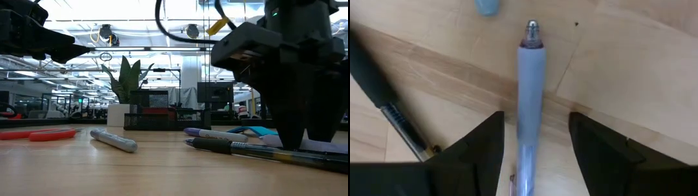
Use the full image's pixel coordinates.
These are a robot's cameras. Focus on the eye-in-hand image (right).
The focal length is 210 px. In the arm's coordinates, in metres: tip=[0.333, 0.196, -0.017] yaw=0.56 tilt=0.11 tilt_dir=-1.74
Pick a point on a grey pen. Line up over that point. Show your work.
Grey pen: at (530, 89)
Going straight down, the gripper lands at: (536, 119)
Error right in the image ≈ -0.003 m
Error up in the image ≈ 0.025 m
Image right, in the arm's axes = (cos(yaw), sin(yaw)) = (cos(0.56), sin(0.56)) = (0.847, 0.531)
Image up, in the arm's axes = (-sin(yaw), cos(yaw)) = (-0.531, 0.847)
Move = error right · image right + error up · image up = -0.003 · (0.847, 0.531) + 0.025 · (-0.531, 0.847) = (-0.016, 0.020) m
Target = tip + move = (0.333, 0.196) + (-0.016, 0.020) = (0.317, 0.216) m
Distance to move = √((-0.016)² + 0.020²) = 0.026 m
Lined up before the move (within 0.02 m)? 0.026 ≥ 0.02, so no
